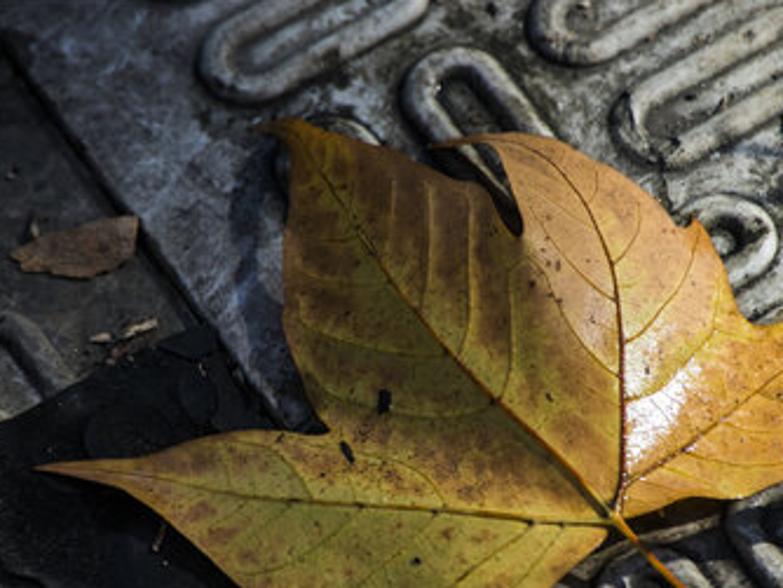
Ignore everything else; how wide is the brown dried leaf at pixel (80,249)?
Somewhere near 0.011 m.

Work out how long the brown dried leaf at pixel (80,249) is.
0.025 m, roughly.

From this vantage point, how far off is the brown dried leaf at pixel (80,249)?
It's about 0.386 m away.

